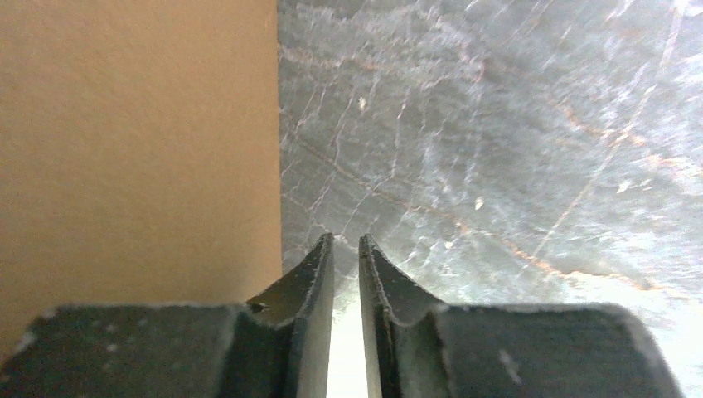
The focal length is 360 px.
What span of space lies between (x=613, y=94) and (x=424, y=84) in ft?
0.252

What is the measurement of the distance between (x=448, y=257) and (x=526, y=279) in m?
0.035

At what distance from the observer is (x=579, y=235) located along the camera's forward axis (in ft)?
0.508

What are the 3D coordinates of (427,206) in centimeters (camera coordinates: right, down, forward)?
(3.7, 0.3, 17.3)

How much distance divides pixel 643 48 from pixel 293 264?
185mm

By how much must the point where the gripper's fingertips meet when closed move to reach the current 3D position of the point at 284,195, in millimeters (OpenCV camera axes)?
(-34, -19, 46)

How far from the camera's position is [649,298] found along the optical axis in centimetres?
15.0

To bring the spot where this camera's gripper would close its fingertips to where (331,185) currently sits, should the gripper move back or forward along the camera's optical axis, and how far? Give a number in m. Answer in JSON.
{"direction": "forward", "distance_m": 0.037}

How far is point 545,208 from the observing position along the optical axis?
0.158m

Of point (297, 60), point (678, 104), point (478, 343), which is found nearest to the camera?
point (478, 343)

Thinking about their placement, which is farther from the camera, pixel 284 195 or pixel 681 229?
pixel 284 195

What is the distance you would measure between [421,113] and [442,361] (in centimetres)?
14.9

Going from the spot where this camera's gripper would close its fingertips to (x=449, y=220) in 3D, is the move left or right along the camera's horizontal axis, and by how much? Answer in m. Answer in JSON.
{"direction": "right", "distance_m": 0.049}

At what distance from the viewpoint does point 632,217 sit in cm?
14.8

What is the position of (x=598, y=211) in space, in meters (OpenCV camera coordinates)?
(0.106, 0.005, 0.151)

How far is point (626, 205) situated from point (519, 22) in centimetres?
8.9

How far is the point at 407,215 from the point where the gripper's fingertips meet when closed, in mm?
41

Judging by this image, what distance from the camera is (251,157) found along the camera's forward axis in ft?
0.537

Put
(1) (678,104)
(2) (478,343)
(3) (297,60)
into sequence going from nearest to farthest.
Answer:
(2) (478,343)
(1) (678,104)
(3) (297,60)

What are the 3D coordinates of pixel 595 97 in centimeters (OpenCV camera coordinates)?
(10.1, -4.2, 14.6)

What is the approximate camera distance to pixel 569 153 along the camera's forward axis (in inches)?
5.98

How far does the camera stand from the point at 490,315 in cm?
3.3

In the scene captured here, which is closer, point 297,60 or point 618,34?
point 618,34

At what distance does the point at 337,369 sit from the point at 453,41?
0.179m

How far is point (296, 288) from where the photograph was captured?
88mm

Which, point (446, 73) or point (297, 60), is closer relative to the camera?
point (446, 73)

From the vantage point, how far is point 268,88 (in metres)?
0.177
